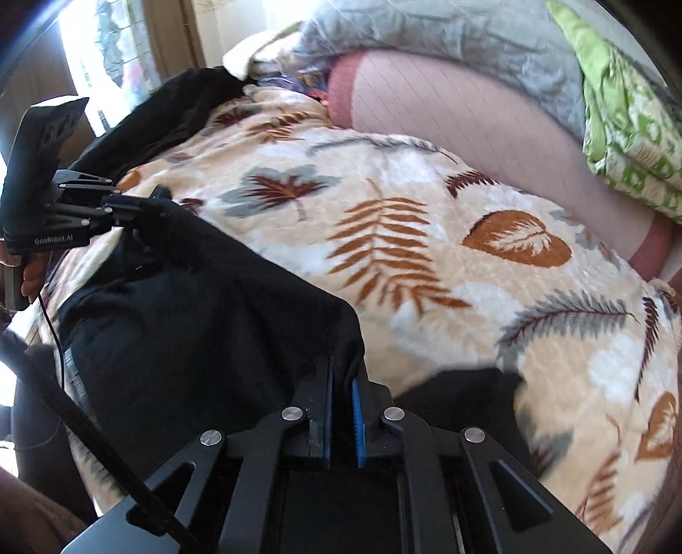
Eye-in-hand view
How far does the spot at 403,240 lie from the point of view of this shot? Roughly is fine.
That's 257 millimetres.
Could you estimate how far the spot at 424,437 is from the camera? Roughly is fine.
Roughly 59 millimetres from the viewpoint.
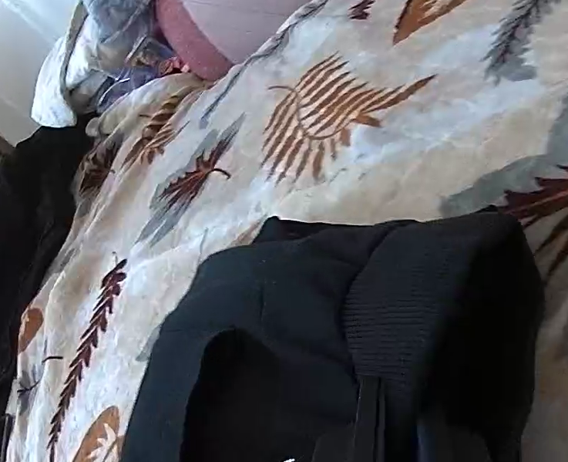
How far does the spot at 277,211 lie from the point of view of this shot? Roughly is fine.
That's 329 millimetres.
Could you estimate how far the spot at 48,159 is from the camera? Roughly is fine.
Roughly 834 millimetres from the viewpoint.
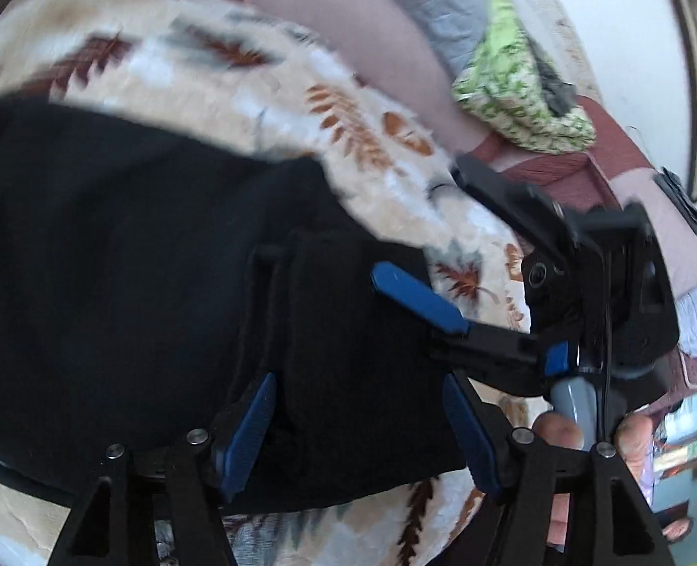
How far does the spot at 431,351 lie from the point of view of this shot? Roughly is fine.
That's 179 millimetres.
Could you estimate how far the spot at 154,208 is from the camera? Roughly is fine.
Roughly 120 millimetres from the viewpoint.
